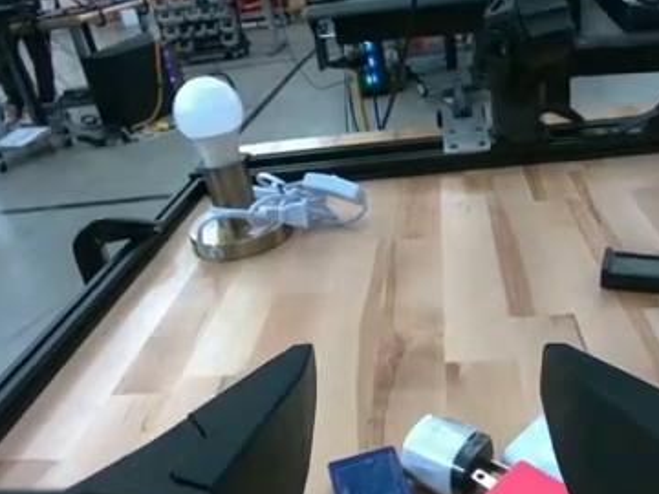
The spot at pixel (30, 68) has a depth from the camera of 414.4 cm.
The real-world distance between the spot at pixel (138, 86) and the spot at pixel (577, 436) is approximately 439.7 cm.
From where the picture was taken, the spot at pixel (500, 374) is about 34.7 cm away.
The spot at pixel (218, 85) and the spot at pixel (500, 374) sit about 33.9 cm from each other.
distance from the spot at pixel (30, 68) to the spot at pixel (19, 50) is roughly 15.8 cm
